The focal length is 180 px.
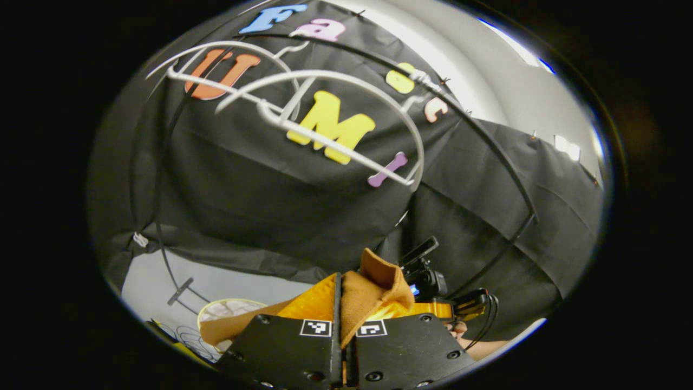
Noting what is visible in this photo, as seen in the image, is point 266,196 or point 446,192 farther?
point 446,192

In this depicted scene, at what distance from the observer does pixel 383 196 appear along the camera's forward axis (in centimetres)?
99.2

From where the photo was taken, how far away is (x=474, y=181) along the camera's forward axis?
2.811 feet

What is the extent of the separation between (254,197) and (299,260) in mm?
615

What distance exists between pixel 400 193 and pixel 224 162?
97.1 cm

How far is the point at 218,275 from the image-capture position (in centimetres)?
81.6

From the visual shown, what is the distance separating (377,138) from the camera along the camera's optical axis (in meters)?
0.80

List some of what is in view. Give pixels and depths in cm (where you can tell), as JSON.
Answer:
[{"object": "brown garment", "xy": [373, 290], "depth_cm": 10.2}, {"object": "round hamper", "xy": [230, 310], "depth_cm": 40.8}, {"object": "black rail", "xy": [476, 130]}]

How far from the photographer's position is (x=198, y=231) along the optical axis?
0.73m

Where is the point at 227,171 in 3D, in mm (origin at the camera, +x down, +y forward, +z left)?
(-142, 614, 507)

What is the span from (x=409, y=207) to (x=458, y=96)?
967 millimetres

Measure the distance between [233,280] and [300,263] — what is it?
0.51 meters

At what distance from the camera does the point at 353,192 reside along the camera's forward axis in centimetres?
90.3

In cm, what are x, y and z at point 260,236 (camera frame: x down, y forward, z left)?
(23.2, 88.3, 48.1)

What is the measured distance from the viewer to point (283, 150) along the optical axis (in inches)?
25.96

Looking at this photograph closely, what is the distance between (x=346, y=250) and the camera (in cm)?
113.7

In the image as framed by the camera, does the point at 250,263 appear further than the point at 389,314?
Yes

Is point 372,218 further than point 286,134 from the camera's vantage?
Yes
